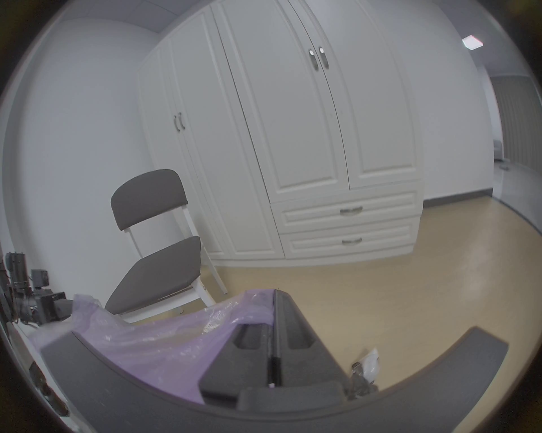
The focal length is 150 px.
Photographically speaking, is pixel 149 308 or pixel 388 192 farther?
pixel 388 192

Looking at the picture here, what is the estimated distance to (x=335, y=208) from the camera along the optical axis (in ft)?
2.212

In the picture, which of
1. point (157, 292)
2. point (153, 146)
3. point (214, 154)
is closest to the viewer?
point (157, 292)

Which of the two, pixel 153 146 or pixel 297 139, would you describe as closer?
pixel 297 139

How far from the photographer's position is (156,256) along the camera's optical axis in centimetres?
53.4

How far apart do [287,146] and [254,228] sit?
48.6cm

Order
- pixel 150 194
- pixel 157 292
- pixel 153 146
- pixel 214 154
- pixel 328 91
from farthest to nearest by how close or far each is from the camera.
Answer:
pixel 153 146 > pixel 214 154 > pixel 150 194 > pixel 328 91 > pixel 157 292

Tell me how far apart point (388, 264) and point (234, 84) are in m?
1.243

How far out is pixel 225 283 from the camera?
3.051ft

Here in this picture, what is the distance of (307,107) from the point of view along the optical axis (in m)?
0.524

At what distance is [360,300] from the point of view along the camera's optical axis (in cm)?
55.9

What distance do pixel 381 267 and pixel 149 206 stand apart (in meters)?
1.230

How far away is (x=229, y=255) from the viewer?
1.024 meters

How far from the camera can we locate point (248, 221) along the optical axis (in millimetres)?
848

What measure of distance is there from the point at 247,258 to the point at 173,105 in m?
1.111

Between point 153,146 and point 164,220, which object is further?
point 164,220

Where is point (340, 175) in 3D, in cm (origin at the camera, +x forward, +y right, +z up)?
(61.4, 31.5, 18.7)

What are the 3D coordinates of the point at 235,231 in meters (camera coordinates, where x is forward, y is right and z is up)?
(0.911, -0.225, -0.092)

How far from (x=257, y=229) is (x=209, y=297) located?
50.1 centimetres

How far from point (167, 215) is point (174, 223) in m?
0.105

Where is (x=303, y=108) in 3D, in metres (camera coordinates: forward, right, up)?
(0.530, 0.140, 0.464)

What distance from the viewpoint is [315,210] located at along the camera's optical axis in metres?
0.706

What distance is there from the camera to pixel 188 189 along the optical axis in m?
0.870
